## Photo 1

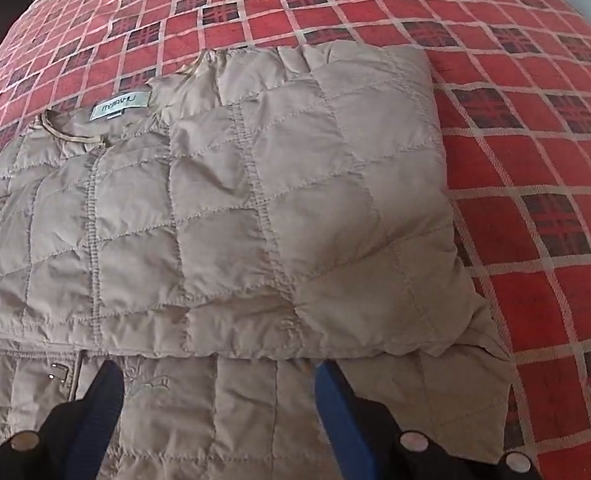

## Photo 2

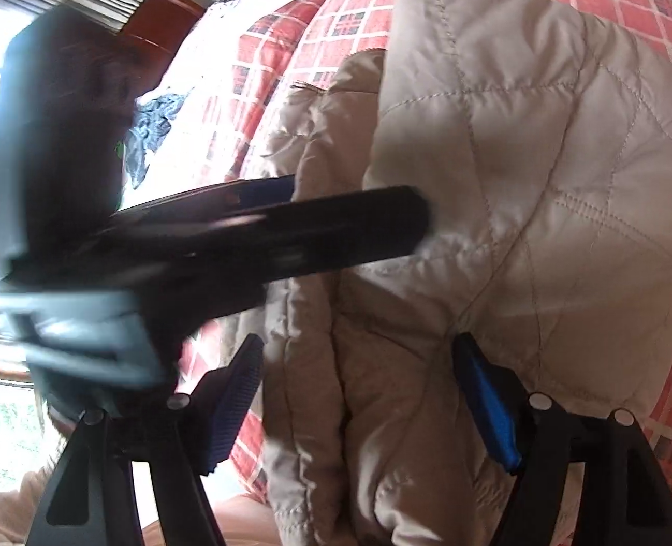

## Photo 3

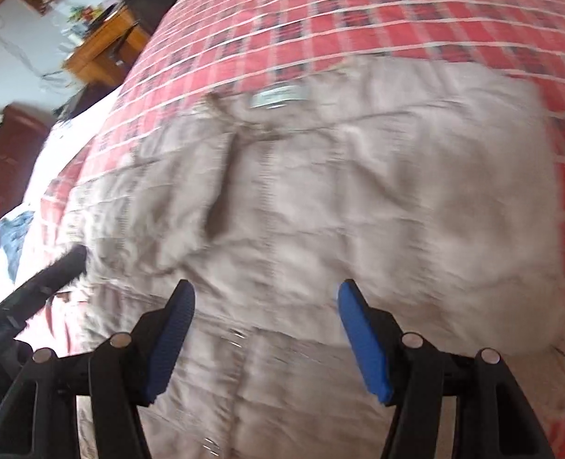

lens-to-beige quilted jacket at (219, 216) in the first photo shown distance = 20.5 cm
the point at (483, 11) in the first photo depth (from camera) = 31.2 cm
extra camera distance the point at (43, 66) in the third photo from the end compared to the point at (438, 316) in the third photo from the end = 23.3 cm
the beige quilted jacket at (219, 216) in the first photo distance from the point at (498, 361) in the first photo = 16.2 cm
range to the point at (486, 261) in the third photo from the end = 19.5 cm
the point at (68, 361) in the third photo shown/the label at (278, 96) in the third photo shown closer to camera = the point at (68, 361) in the third photo shown
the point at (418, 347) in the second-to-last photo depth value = 11.3 cm
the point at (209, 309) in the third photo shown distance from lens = 22.1 cm
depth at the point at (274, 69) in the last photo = 29.1 cm
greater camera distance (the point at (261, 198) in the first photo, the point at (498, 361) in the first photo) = the point at (261, 198) in the first photo
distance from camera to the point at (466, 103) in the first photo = 25.1 cm
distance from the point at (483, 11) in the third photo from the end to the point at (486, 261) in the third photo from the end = 29.4 cm
